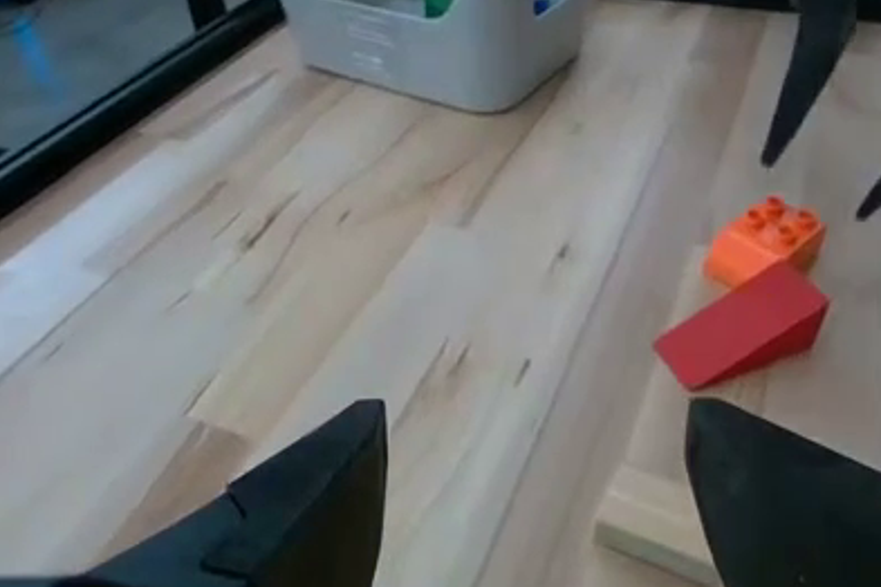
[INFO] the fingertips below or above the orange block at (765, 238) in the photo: below
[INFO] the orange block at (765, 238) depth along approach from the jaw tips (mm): 216
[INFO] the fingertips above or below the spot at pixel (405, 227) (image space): below
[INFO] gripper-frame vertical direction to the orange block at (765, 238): down
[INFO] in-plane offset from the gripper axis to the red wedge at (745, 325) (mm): right: 100 / down: 51
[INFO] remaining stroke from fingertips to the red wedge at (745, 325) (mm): 176
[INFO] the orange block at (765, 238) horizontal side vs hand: right
